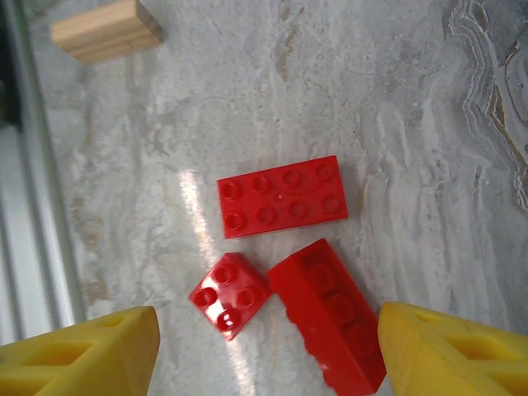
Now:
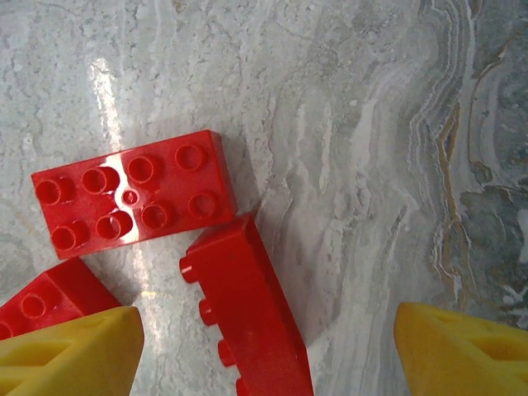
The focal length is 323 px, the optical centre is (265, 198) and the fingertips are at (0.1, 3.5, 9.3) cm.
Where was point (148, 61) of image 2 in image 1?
[271, 113]
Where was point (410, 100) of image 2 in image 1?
[457, 92]
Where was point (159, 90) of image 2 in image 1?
[280, 128]
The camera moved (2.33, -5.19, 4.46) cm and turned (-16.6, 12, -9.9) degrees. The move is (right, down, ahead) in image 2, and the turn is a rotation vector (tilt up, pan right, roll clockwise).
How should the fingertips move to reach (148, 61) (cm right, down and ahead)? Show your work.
Same point in image 1: (271, 113)
Lens distortion: small
With the camera's turn undone = (271, 113) rotated by (16.6, -12, 9.9) degrees = (225, -4)
Disparity in x = 225 - 148 = 77 px
Pixels from centre = 225 - 265 = -40 px
Depth = (focal length * move right - pixels from centre * move ahead) / disparity = (323 * 2.33 - (-40) * 4.46) / 77 = (752.59 - (-178.4)) / 77 = 930.99 / 77 = 12.1 cm
Right of the camera = (x - centre x) * depth / focal length = (148 - 265) * 12.1 / 323 = -4.4 cm
Down from the camera = (y - centre y) * depth / focal length = (61 - 198) * 12.1 / 323 = -5.1 cm
Offset = (right, down, depth) - fingertips = (-4.4, -5.1, 12.1) - (0.1, 3.5, 9.3) = (-4.5, -8.6, 2.8) cm
Is that point where the fingertips would close? no
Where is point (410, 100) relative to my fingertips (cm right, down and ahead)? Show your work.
Same point in image 1: (457, 92)
Lens distortion: small
With the camera's turn undone = (457, 92) rotated by (16.6, -12, 9.9) degrees = (415, 25)
Disparity in y = 25 - 100 = -75 px
Pixels from centre = 25 - 198 = -173 px
Depth = (focal length * move down - pixels from centre * move ahead) / disparity = (323 * (-5.19) - (-173) * 4.46) / (-75) = (-1676.37 - (-771.58)) / (-75) = -904.79 / (-75) = 12.1 cm
Right of the camera = (x - centre x) * depth / focal length = (410 - 265) * 12.1 / 323 = 5.4 cm
Down from the camera = (y - centre y) * depth / focal length = (100 - 198) * 12.1 / 323 = -3.7 cm
Offset = (right, down, depth) - fingertips = (5.4, -3.7, 12.1) - (0.1, 3.5, 9.3) = (5.3, -7.2, 2.8) cm
Is that point where the fingertips would close? no
